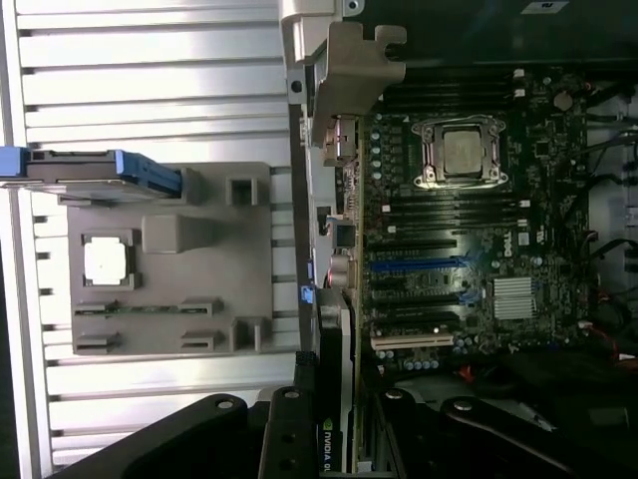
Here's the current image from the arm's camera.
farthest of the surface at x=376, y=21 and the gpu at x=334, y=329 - the surface at x=376, y=21
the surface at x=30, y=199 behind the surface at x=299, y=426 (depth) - 33.9 centimeters
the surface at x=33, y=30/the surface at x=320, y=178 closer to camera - the surface at x=320, y=178
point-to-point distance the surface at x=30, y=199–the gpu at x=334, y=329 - 44.1 centimeters
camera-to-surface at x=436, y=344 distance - 41.2 centimeters
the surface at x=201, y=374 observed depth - 44.0 centimeters
